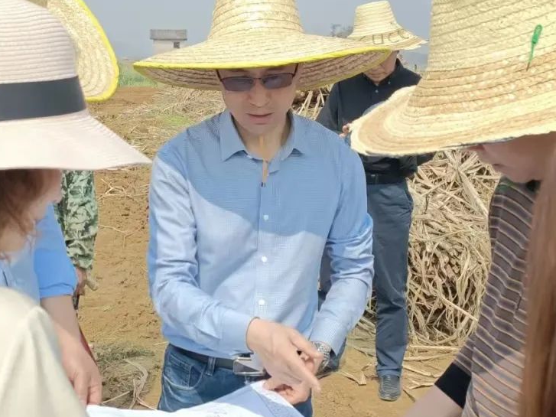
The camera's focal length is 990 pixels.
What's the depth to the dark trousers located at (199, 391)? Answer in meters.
Roughly 1.961m.
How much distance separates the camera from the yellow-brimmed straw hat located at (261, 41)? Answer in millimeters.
Looks like 1881mm.
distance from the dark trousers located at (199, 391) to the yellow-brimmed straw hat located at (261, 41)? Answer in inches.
27.2in
